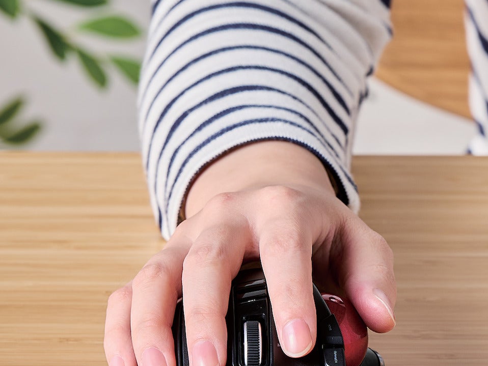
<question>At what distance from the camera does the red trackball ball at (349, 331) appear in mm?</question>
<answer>About 488 mm.</answer>
